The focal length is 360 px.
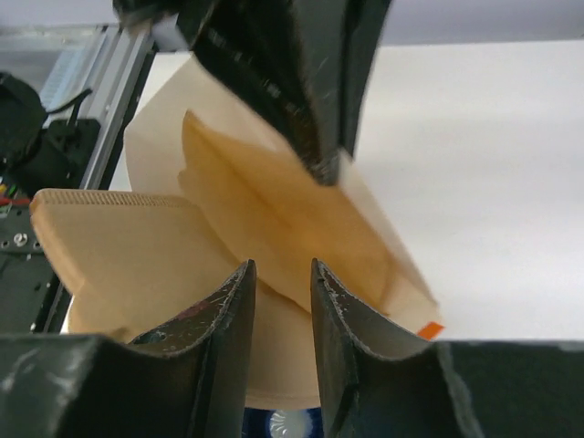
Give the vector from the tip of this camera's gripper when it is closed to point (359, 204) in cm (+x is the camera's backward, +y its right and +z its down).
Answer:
(-1.6, 3.5, -2.8)

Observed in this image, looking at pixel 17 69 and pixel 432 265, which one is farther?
pixel 17 69

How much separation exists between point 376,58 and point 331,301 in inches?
19.28

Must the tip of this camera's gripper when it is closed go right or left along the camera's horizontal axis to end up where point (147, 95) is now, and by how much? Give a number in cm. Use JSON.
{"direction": "left", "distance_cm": 20.5}

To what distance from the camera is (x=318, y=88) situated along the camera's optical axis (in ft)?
0.373

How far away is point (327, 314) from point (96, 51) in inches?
25.38

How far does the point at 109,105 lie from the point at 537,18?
0.652m

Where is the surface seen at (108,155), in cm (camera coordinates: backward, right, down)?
(-46.8, -24.2, -8.8)

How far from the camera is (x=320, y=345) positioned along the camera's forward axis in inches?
3.96

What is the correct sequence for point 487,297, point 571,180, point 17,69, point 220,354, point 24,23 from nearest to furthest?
point 220,354 < point 487,297 < point 571,180 < point 17,69 < point 24,23

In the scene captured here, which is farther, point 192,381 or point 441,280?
point 441,280

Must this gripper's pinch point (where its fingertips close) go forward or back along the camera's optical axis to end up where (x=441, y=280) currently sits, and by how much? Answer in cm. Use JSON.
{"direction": "forward", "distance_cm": 20.4}

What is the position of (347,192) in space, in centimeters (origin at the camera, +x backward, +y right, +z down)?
(-16.4, 2.5, -1.3)

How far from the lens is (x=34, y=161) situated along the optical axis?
1.279ft

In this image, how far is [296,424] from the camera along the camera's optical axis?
0.771 ft

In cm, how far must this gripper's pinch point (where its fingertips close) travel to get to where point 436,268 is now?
25.9

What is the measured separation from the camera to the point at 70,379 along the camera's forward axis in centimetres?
3.1

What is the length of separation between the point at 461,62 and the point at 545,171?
192mm

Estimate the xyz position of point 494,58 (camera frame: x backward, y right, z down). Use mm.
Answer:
(-484, 277, -223)

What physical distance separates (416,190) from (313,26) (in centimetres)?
33.6

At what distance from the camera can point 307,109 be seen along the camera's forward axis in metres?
0.127

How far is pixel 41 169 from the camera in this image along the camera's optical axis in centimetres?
40.1

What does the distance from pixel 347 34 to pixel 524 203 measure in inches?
14.31

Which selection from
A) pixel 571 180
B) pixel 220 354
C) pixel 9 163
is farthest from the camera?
pixel 571 180

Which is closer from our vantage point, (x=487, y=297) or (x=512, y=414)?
(x=512, y=414)

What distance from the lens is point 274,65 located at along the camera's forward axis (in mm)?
126

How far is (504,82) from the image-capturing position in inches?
18.23
